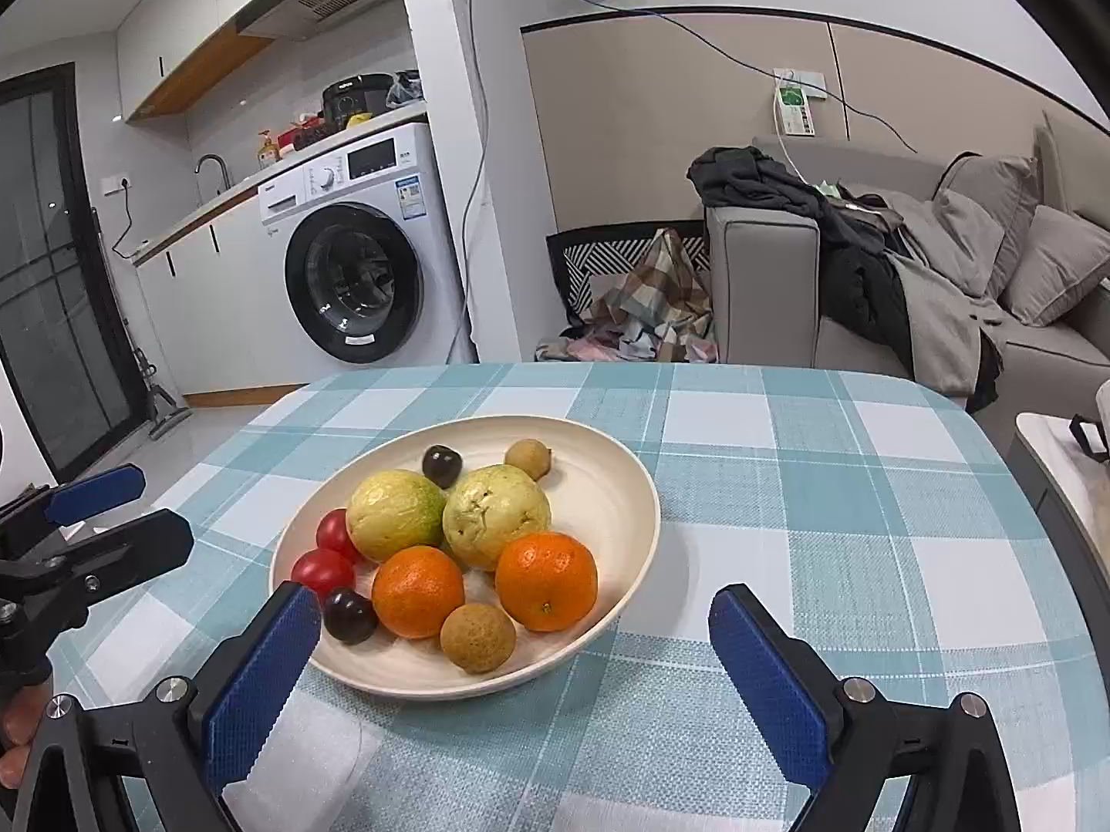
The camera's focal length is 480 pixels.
1. Keeping the orange at (546, 570) where it is, which way must the white washing machine at (366, 285) be moved to reach it, right or left?
A) right
B) left
A
2. State whether the white washing machine at (366, 285) lies to the right or left of the cream plate at (602, 494) as seen in the image.
A) right
B) left
B
3. Regarding the picture, is the cream plate at (602, 494) down or up from the white washing machine at (366, 285)?
A) up
B) down
B
4. In this wrist-camera image, is the orange at (546, 570) farther from the camera than the cream plate at (602, 494) or closer to it?
A) farther
B) closer
B
5. i need to know: does the cream plate at (602, 494) go farther from the camera or closer to the camera when it's moved to the white washing machine at (366, 285)?
A) closer
B) farther
B
6. Is the orange at (546, 570) too wide for gripper fingers that max out at 0.9 inches?
A) Yes
B) No
A
7. In the frame, which way do you look from the orange at (546, 570) to find the white washing machine at (366, 285): down or up?
A) down
B) up
B
